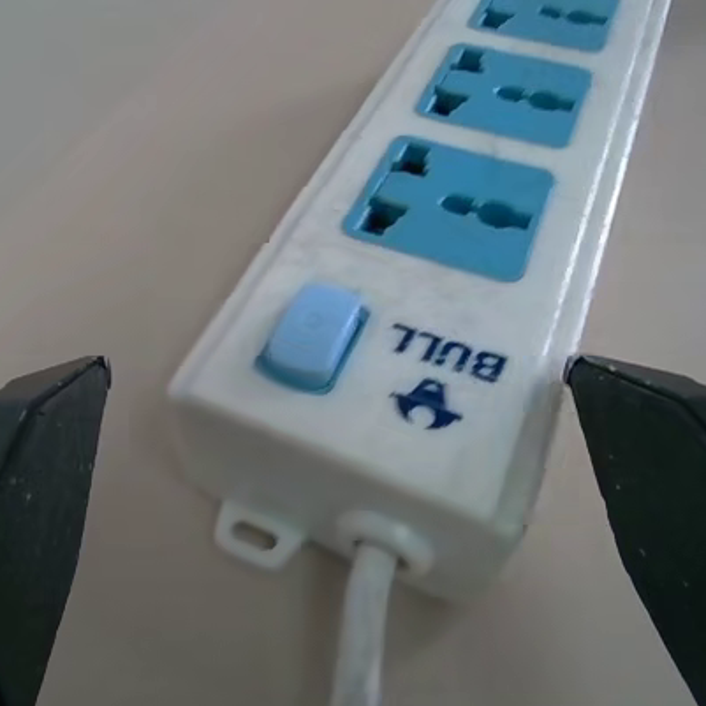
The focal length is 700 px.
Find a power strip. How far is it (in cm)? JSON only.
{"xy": [368, 389], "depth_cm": 10.6}
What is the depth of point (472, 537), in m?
0.097
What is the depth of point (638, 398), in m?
0.085
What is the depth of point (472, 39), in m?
0.165
